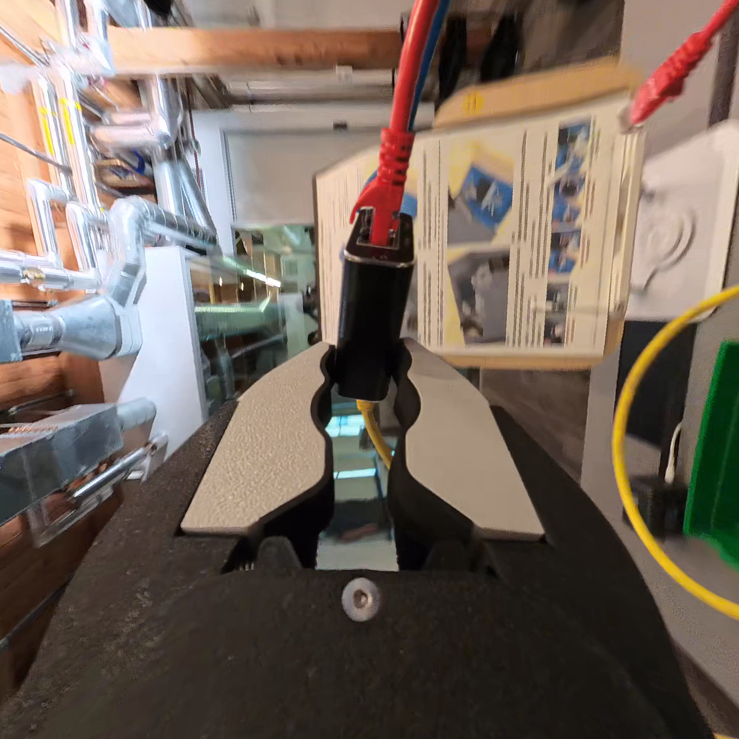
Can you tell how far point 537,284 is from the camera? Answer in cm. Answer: 42.5
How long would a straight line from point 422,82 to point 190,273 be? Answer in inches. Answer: 128.2
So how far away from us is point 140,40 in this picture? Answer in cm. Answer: 224.9
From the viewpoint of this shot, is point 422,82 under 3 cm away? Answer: No.
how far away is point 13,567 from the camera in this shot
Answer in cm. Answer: 218.4
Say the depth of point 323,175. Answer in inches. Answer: 21.3
